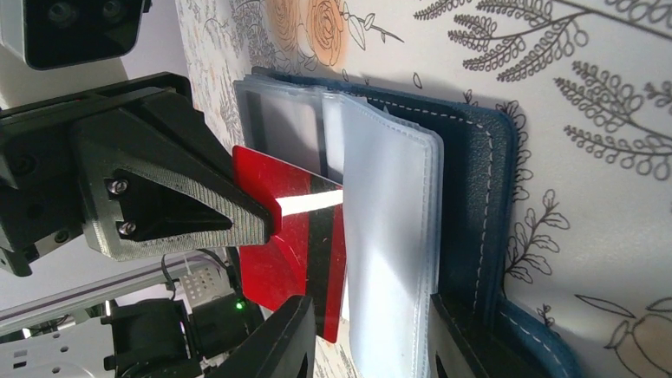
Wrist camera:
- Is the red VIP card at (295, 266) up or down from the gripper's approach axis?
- Down.
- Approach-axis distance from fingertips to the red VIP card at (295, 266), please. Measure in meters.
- 0.054 m.
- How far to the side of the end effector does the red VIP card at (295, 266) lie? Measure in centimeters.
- Left 3.5 cm.
